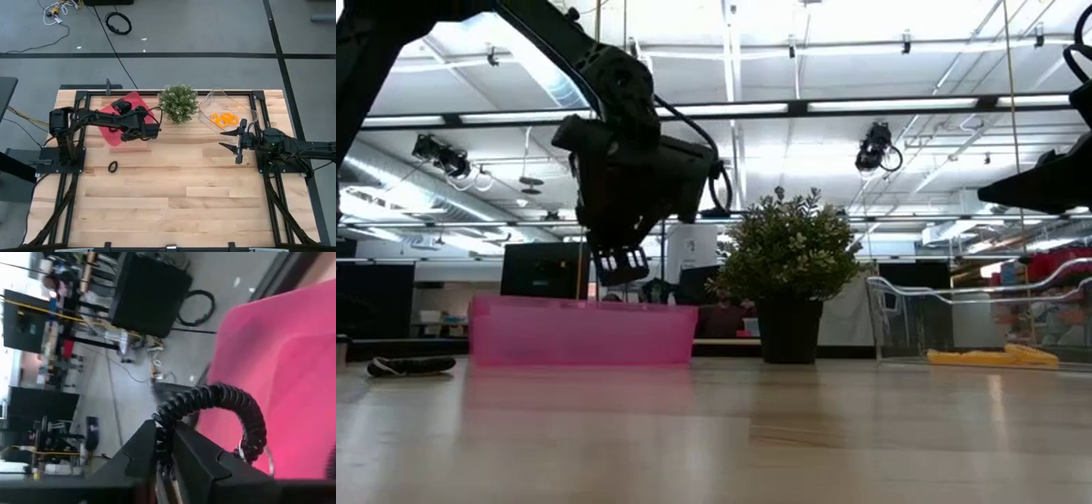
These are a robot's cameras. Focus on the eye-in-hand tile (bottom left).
Say whether the black spring keychain seen at (231, 422) is less than 200 mm from the pincer tips. Format: JSON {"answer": true}
